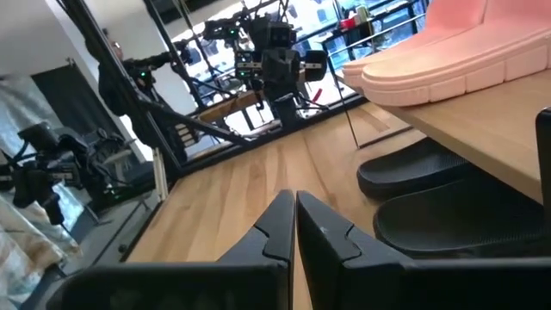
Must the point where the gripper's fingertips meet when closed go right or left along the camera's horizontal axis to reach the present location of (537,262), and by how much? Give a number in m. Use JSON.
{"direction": "right", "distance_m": 0.024}

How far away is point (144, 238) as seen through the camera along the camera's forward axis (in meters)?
0.548

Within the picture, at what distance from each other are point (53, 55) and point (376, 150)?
11.988 feet

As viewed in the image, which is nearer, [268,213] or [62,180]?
[268,213]

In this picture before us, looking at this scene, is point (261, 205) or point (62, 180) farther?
point (62, 180)

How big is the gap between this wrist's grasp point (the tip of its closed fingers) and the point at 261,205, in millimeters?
384

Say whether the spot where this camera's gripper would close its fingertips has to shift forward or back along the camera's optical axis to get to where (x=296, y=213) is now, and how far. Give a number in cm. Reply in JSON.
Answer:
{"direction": "back", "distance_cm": 1.9}

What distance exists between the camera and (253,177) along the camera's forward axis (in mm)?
605

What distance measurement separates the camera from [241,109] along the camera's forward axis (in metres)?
1.815

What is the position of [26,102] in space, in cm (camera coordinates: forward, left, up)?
(277.8, 247.5, 52.4)

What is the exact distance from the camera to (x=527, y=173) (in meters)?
0.123

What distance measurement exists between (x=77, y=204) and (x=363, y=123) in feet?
11.304

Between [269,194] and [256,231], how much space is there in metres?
0.442

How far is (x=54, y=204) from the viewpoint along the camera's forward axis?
65.2cm

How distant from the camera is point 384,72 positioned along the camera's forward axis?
0.788 ft

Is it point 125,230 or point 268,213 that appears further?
point 125,230

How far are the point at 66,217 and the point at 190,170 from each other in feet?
9.289

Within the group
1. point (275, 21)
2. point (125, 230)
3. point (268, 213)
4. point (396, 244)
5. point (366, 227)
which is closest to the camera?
point (268, 213)

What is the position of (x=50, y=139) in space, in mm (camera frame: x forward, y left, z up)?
(686, 552, 38)

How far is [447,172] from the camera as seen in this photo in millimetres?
329

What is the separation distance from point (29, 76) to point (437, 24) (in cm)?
385.5

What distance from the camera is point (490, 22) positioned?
25.8 centimetres

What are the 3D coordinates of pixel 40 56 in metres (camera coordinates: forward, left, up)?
(2.905, 2.445, 1.023)

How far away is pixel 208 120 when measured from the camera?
1.816 metres

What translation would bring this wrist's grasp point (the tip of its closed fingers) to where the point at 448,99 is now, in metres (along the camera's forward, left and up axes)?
(0.107, -0.124, 0.061)

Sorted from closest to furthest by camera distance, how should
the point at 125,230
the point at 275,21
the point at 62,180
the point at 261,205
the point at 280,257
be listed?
the point at 280,257 → the point at 261,205 → the point at 275,21 → the point at 62,180 → the point at 125,230

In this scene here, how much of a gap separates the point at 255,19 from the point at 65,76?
334.8 cm
